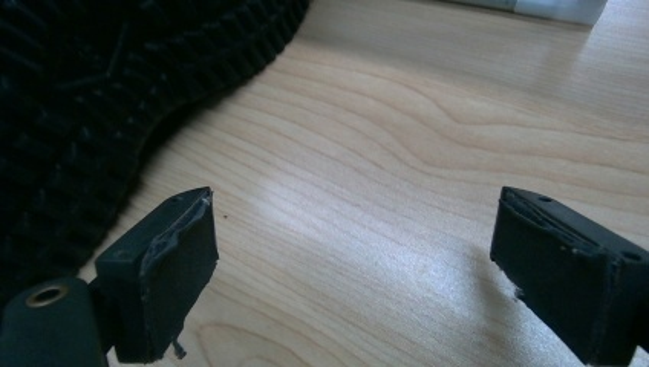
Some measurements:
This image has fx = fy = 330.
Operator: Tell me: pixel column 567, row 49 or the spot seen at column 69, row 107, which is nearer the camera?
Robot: spot seen at column 69, row 107
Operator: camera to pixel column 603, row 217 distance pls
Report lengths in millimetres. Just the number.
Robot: 111
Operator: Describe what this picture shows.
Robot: Two dark gripper fingers reach over a light wood-grain surface, with a black, grid-textured object at the upper left and part of a pale object at the top right edge.
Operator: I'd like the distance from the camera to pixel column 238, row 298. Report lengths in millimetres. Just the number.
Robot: 118
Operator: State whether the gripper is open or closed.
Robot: The gripper is open.
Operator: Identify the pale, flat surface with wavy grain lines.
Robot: A wood-grain tabletop
